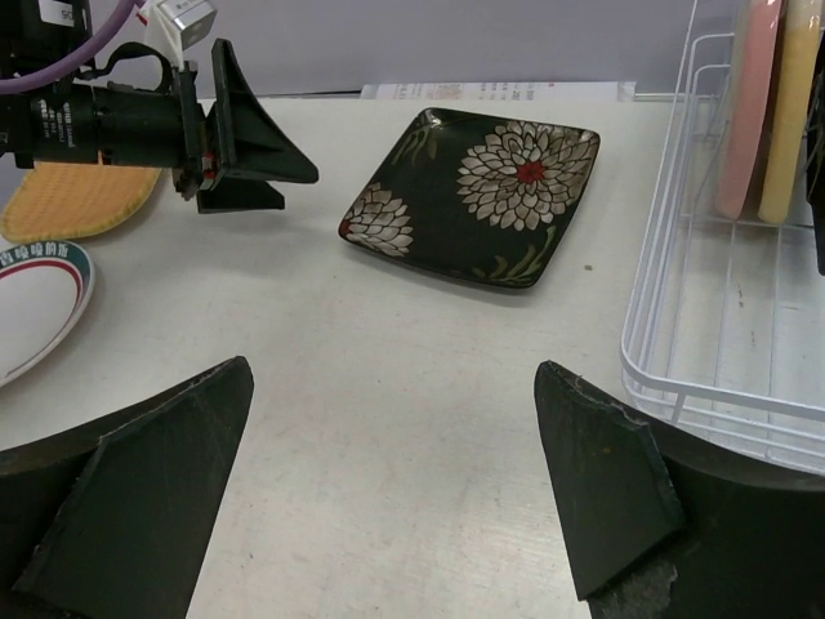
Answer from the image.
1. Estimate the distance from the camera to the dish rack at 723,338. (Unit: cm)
~36.1 centimeters
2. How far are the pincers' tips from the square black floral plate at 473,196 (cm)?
~35.6 centimeters
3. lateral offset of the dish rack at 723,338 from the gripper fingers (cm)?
22.9 centimeters right
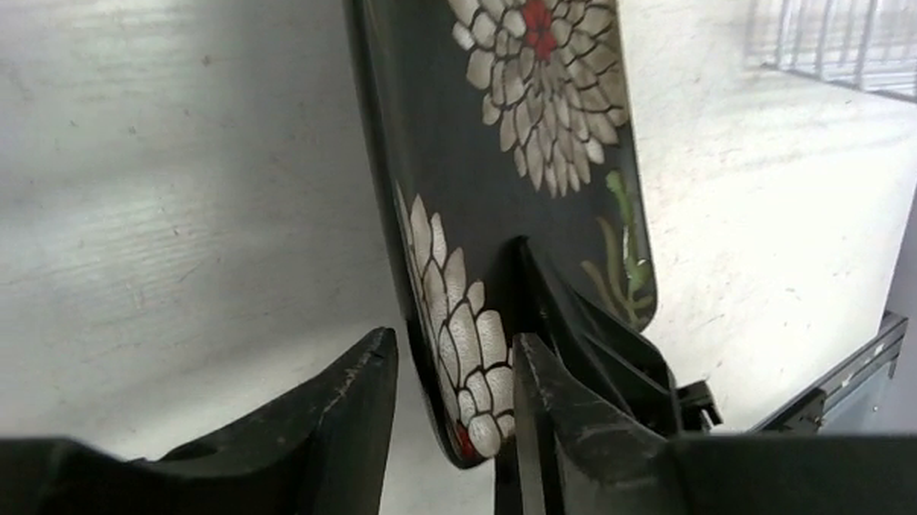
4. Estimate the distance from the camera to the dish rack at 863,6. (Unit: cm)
~37.6 centimeters
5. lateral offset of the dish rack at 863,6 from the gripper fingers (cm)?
25.0 centimeters right
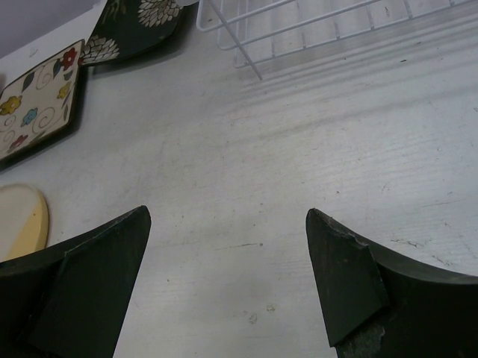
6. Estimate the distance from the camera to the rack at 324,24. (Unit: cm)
~31.2 centimeters
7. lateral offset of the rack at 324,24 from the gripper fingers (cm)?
9.6 centimeters right
